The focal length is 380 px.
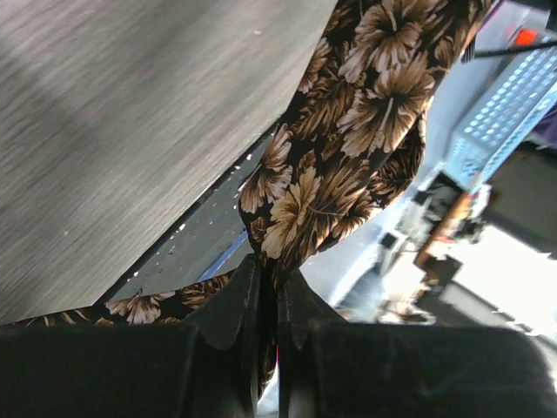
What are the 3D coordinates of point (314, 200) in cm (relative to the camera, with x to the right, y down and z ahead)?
(1.1, -0.2, 11.3)

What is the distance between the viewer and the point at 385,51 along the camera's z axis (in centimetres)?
10.7

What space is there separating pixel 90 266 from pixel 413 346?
164mm

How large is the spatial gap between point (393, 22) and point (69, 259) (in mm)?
148

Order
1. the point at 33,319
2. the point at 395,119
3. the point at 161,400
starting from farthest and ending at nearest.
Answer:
the point at 33,319 > the point at 395,119 > the point at 161,400

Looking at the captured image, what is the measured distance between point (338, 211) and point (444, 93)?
0.46 m

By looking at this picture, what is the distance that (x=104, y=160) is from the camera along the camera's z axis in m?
0.14

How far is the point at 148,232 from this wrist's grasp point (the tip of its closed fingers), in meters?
0.07

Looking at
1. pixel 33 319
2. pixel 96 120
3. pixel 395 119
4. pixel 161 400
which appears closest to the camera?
pixel 161 400

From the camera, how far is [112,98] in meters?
0.13

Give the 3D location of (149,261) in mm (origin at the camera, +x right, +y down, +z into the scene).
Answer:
(-68, 28, 196)

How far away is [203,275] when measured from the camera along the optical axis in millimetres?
246

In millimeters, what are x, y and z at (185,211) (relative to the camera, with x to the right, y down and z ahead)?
(-49, 1, 198)

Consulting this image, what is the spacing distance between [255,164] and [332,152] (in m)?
0.12

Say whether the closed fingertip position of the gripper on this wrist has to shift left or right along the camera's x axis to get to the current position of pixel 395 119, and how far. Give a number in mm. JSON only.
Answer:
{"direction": "right", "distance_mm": 37}

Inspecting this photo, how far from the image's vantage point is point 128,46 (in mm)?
123

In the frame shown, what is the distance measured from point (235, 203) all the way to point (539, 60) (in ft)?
1.97

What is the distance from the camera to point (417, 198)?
0.70 meters

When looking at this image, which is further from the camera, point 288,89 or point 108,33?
point 288,89

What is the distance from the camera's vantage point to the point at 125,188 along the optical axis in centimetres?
15.6

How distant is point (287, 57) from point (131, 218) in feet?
0.37

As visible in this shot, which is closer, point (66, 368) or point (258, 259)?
point (66, 368)

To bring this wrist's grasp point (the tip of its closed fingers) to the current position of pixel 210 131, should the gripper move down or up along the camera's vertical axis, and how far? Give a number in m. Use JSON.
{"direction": "up", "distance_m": 0.056}

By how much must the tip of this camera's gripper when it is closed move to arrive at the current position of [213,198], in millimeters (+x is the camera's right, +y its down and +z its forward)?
(-32, -25, 62)

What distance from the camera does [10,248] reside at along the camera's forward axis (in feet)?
0.42

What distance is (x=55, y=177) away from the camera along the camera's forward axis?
0.420 ft
